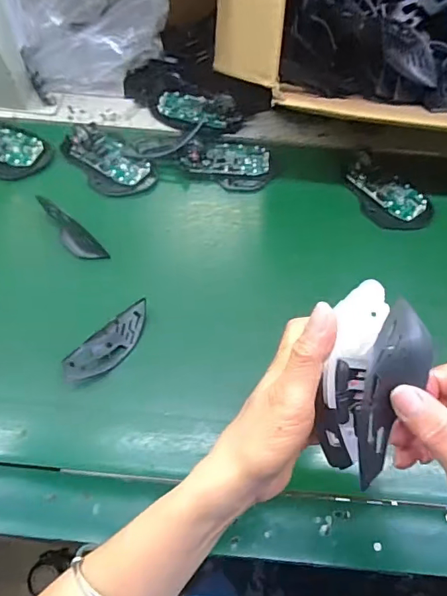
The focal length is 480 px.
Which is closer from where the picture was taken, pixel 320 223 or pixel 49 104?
pixel 320 223

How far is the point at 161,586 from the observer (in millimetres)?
275

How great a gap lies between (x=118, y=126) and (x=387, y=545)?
520mm

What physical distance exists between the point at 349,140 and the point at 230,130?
14.1cm

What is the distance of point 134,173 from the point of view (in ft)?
1.80

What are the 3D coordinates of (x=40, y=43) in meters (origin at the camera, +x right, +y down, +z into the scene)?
(-0.219, -0.303, 0.615)

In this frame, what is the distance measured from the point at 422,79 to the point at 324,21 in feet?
0.38

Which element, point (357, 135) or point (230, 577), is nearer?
point (230, 577)

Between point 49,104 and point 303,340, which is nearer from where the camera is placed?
point 303,340

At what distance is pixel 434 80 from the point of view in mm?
495

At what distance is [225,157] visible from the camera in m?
0.56

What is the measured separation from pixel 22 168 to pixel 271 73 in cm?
29.3

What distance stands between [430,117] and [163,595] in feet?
1.60

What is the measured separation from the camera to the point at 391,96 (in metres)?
0.49

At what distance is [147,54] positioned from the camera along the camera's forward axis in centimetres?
63.5

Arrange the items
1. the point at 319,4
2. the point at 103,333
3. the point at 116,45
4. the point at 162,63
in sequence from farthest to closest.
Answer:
the point at 162,63, the point at 116,45, the point at 319,4, the point at 103,333

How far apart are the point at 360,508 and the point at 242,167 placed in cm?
37.7

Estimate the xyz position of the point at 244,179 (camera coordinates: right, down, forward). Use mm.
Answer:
(24, -131, 553)

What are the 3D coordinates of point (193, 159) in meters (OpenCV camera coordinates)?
(-0.033, -0.152, 0.551)

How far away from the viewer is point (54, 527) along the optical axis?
14.57 inches

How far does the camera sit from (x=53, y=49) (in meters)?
0.62

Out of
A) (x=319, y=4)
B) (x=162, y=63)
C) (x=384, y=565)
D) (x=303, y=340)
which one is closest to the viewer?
(x=303, y=340)

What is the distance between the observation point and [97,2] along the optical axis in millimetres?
585
